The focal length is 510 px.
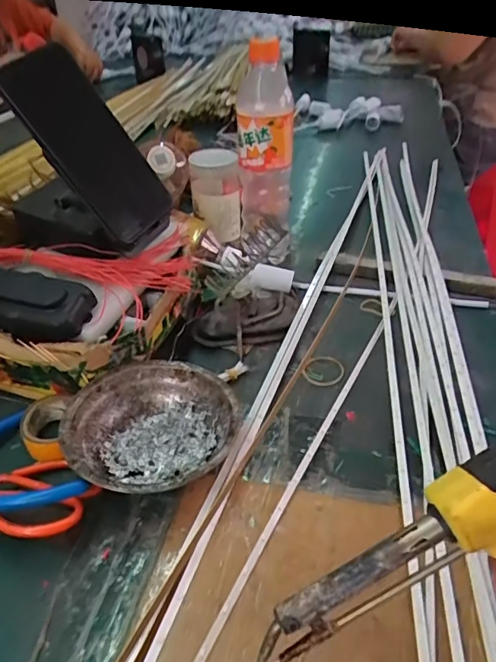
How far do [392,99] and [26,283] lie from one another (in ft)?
3.018

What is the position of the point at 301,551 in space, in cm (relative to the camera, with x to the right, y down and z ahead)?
(3.5, 14.2, 33.2)

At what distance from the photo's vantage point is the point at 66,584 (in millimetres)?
321

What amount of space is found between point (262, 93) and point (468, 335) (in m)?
0.323

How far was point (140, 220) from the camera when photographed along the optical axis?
46.0cm

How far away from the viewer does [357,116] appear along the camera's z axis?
3.588 feet

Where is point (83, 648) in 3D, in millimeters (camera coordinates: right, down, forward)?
(-93, 180, 292)

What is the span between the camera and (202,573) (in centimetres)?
32.1

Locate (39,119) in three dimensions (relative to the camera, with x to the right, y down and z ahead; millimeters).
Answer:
(-166, -169, 409)

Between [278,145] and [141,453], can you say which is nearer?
[141,453]

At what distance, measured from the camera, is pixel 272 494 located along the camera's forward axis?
14.41 inches

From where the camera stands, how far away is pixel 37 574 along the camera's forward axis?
32.8 cm

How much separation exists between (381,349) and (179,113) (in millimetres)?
874

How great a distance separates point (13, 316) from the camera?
41.8 centimetres

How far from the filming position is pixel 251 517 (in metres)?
0.352

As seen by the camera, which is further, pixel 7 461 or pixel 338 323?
pixel 338 323

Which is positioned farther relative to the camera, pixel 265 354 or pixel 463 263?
pixel 463 263

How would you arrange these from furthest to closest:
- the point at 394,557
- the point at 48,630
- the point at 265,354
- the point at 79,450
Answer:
the point at 265,354 → the point at 79,450 → the point at 48,630 → the point at 394,557

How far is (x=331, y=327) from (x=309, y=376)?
2.84 inches

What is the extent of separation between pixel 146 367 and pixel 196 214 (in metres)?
0.257

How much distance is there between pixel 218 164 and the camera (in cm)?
59.6

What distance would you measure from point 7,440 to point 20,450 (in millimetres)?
15

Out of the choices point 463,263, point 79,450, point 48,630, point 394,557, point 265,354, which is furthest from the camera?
point 463,263
